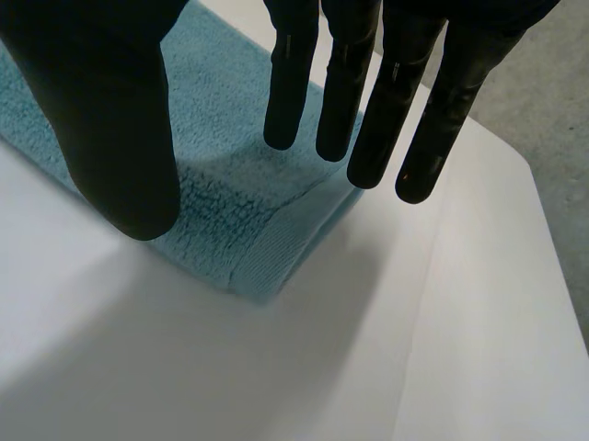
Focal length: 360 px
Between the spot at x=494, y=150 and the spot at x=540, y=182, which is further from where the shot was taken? spot at x=540, y=182
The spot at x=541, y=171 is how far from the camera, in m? 0.583
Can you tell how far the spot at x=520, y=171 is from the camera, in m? 0.481
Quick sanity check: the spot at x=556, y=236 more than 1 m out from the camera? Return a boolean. False
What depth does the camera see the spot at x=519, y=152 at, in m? 0.583
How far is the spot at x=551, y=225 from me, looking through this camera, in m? 0.613
